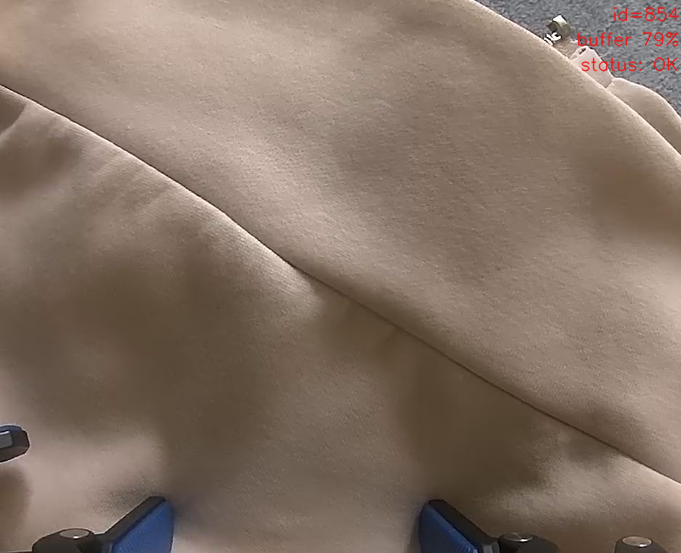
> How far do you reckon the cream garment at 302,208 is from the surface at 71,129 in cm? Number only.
6.6
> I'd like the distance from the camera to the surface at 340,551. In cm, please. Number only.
11.9
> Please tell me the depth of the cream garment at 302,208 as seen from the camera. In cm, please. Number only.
12.5
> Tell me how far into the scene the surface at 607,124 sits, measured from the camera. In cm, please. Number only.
12.2
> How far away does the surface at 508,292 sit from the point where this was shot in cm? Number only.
12.2
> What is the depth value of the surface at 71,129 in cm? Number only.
12.7
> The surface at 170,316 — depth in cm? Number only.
12.6
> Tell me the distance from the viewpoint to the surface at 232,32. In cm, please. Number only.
13.3
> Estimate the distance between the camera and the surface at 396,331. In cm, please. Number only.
12.5
